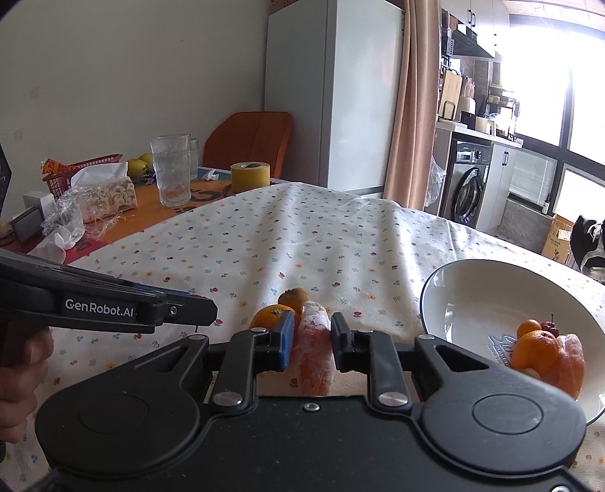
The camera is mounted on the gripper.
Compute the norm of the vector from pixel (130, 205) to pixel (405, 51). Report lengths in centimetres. 117.8 centimeters
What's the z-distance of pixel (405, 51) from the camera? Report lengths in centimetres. 94.1 centimeters
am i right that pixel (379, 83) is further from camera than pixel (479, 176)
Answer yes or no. No
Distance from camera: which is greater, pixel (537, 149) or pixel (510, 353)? Pixel (537, 149)
